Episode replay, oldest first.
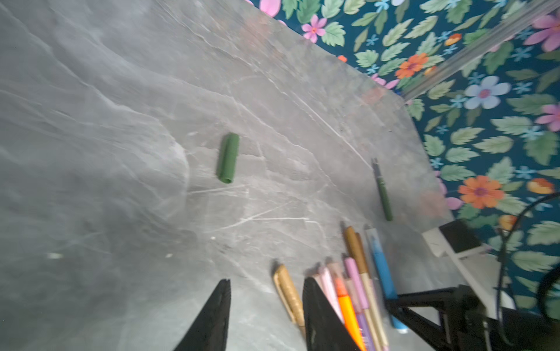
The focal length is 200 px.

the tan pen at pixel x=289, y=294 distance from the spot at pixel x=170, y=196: 0.150 metres
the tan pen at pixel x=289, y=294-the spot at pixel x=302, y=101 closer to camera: the tan pen at pixel x=289, y=294
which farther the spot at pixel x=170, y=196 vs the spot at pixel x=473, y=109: the spot at pixel x=473, y=109
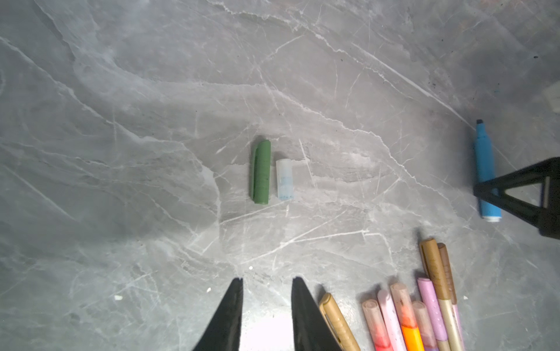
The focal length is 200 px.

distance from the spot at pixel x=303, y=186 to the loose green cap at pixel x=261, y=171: 0.049 metres
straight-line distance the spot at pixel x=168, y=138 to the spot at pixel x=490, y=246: 0.395 metres
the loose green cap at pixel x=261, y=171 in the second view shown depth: 0.184 metres
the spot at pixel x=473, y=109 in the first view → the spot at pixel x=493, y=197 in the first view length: 0.250 metres
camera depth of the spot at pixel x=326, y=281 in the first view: 0.221 metres
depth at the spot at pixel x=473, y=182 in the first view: 0.581 metres
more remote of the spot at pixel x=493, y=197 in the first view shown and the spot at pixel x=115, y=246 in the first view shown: the spot at pixel x=493, y=197 in the first view shown
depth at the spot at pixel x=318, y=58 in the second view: 0.228 metres
